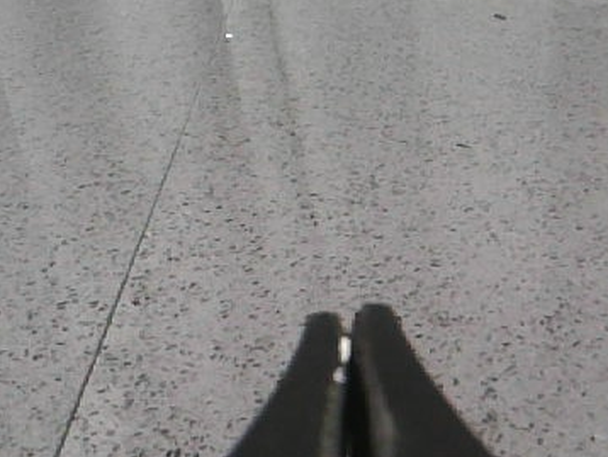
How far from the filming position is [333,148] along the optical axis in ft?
1.161

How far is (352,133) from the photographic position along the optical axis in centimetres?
36.6

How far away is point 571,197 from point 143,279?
156mm

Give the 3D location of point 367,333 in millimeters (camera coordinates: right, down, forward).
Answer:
(8, 13, 105)

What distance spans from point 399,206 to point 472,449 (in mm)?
232

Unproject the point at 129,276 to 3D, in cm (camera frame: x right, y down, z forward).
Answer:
(-5.7, 1.5, 28.4)

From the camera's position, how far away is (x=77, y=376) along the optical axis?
9.63 inches

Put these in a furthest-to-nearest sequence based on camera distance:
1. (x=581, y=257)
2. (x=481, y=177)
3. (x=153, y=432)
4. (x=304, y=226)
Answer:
(x=481, y=177), (x=304, y=226), (x=581, y=257), (x=153, y=432)

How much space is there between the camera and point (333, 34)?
477mm

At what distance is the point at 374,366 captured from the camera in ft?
0.316

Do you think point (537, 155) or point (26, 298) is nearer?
point (26, 298)

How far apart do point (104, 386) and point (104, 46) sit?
0.289 m

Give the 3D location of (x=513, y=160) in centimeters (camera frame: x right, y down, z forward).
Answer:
(8.5, -2.7, 33.5)

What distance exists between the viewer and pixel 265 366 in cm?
24.2

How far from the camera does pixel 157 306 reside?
269mm

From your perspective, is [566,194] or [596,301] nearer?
[596,301]

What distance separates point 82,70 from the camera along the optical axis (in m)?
0.451

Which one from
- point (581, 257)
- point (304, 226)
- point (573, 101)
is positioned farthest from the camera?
point (573, 101)

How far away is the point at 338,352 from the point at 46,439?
0.486 ft

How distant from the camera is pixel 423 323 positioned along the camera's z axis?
25.3 cm

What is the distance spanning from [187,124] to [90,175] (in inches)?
2.20

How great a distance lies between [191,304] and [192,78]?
194mm

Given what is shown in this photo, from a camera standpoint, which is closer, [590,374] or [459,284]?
[590,374]
